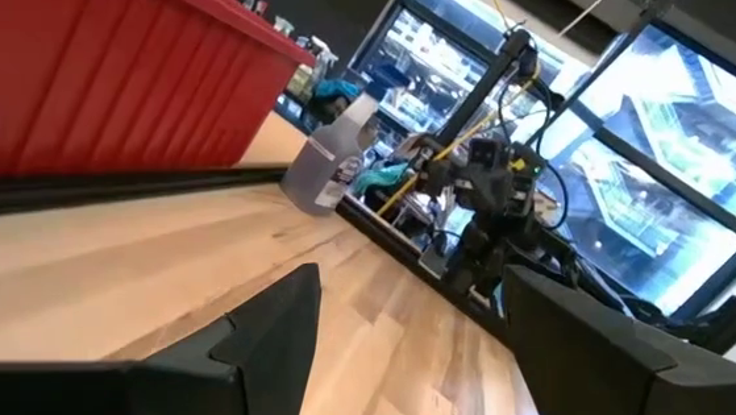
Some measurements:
Compute the depth of pixel (664, 266) in camera coordinates.
1: 689 cm 2: 1387 cm 3: 170 cm 4: 342 cm
4: 342 cm
Compute the depth of pixel (715, 135) in camera coordinates.
1: 531 cm 2: 328 cm
2: 328 cm
Compute the depth of pixel (67, 112) in camera coordinates.
1: 34 cm 2: 16 cm
1: 34 cm
Compute the depth of pixel (194, 91) in camera coordinates.
1: 46 cm 2: 33 cm 3: 23 cm 4: 65 cm
1: 46 cm
Compute the depth of pixel (595, 157) in camera coordinates.
1: 347 cm 2: 216 cm 3: 559 cm
1: 347 cm
Compute the depth of pixel (666, 46) in camera coordinates.
1: 331 cm 2: 604 cm
1: 331 cm
How far apart, point to point, are pixel (67, 112) and pixel (666, 46)?
1: 726 cm 2: 230 cm 3: 409 cm 4: 129 cm
3: 409 cm
